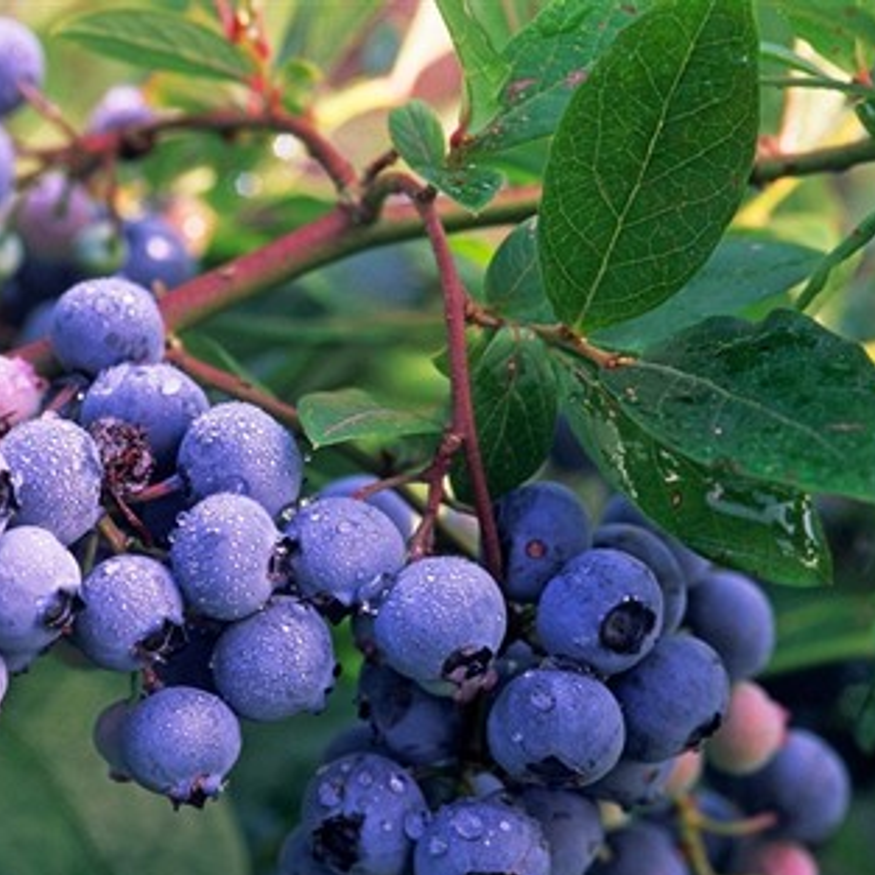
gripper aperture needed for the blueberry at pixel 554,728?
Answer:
0.6 inches
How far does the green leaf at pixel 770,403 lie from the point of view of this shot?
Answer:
12.2 inches
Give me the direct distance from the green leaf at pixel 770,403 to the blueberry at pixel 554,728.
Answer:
1.7 inches
